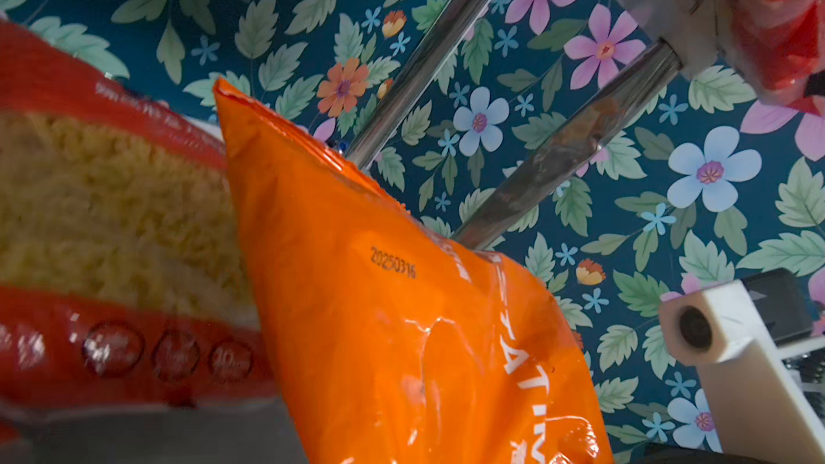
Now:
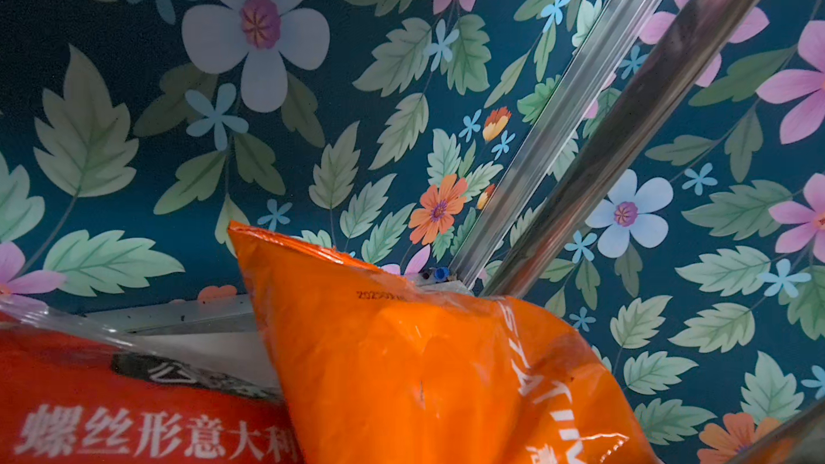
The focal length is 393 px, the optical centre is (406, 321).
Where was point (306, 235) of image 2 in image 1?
[230, 76]
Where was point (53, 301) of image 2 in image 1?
hidden
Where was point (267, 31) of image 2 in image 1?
out of view
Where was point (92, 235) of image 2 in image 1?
[62, 23]
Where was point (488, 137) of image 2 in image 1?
[387, 33]
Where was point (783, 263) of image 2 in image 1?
hidden
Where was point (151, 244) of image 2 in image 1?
[106, 45]
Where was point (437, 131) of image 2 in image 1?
[343, 16]
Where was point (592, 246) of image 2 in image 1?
[456, 144]
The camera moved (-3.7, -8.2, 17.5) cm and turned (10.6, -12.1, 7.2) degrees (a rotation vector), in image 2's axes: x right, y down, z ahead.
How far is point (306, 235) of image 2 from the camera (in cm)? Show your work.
Match in image 1: (230, 76)
Lens distortion: small, but non-square pixels can throw off triangulation
Depth by eye: about 35.7 cm
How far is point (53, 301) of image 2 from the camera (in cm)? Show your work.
Match in image 1: hidden, so can't triangulate
Depth by eye: about 25.4 cm
